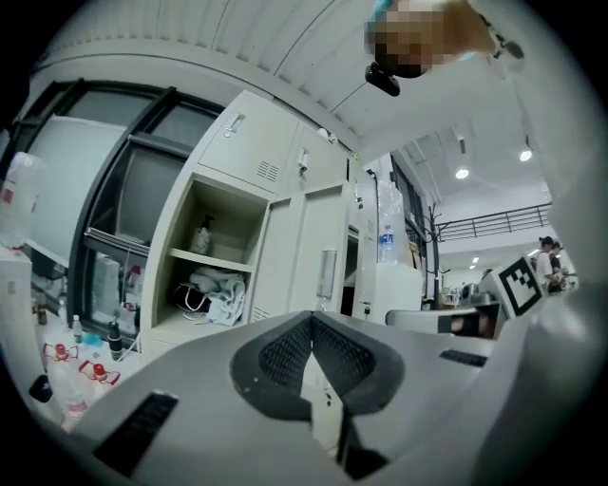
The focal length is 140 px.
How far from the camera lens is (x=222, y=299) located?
0.458m

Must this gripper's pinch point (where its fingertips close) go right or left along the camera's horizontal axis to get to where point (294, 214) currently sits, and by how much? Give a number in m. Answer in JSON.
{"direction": "left", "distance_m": 0.035}

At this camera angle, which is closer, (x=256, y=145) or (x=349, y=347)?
(x=349, y=347)

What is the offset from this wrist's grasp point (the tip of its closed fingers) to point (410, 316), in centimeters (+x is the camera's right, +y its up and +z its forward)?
(10.6, -2.8, 1.5)

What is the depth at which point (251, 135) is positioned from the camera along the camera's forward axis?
41.7 centimetres

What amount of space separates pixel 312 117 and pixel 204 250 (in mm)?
1582

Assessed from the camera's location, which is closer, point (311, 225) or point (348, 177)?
point (311, 225)

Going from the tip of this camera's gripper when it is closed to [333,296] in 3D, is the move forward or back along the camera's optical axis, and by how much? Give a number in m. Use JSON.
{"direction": "forward", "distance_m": 0.129}

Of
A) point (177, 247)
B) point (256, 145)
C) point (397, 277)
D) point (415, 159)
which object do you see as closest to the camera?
point (177, 247)

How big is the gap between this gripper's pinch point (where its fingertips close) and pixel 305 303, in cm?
17.2

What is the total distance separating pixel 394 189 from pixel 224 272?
1.293 meters

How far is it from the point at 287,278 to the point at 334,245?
0.128 m

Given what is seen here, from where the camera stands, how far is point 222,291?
18.95 inches

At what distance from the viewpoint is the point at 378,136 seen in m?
1.319

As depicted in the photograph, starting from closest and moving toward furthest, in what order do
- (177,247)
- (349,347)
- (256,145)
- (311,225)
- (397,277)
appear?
1. (349,347)
2. (311,225)
3. (177,247)
4. (256,145)
5. (397,277)

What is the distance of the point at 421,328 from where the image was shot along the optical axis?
11.3cm

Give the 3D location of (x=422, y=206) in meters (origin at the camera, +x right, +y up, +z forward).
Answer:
(4.435, 1.363, 4.504)

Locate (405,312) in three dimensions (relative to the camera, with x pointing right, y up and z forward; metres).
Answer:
(0.111, -0.079, 0.132)

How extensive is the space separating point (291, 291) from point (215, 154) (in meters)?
0.443

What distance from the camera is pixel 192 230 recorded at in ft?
1.669

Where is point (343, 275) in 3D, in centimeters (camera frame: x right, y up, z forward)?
(6.8, -6.0, 24.9)

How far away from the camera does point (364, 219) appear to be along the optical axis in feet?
2.285

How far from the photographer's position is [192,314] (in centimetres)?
36.5

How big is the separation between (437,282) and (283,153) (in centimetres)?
161.5

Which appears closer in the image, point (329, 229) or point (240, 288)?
point (329, 229)

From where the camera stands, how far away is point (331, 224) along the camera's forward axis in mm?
291

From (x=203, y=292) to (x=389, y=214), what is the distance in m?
1.067
